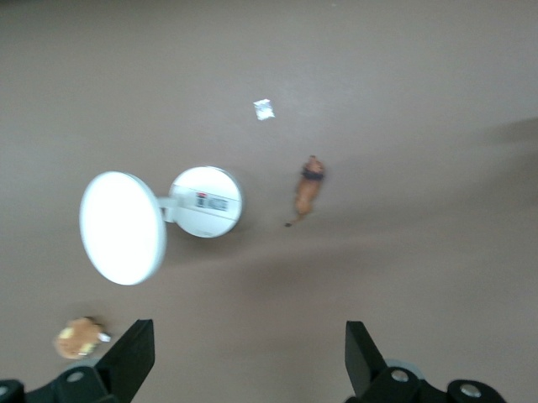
the white scrap located at (262, 110) less than 30 centimetres from the end effector fingertips
True or false? false
